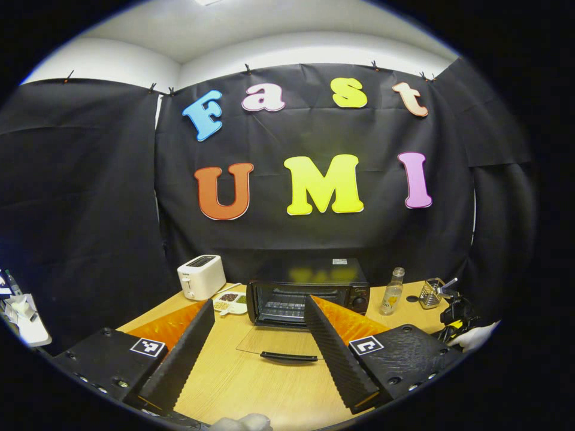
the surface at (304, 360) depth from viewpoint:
0.324 m
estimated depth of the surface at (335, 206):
0.779 m
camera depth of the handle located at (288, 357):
0.334 m
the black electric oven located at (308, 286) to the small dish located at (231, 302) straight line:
0.333 m
